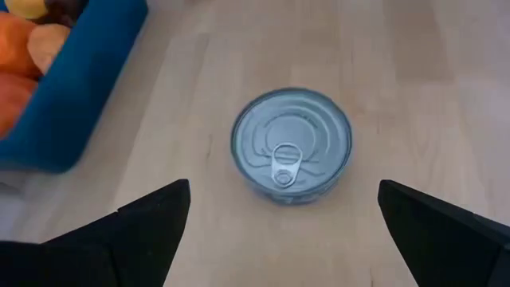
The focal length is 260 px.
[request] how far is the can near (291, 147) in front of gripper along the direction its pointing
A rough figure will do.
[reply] 7 centimeters.
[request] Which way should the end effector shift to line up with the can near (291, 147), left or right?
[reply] Right.
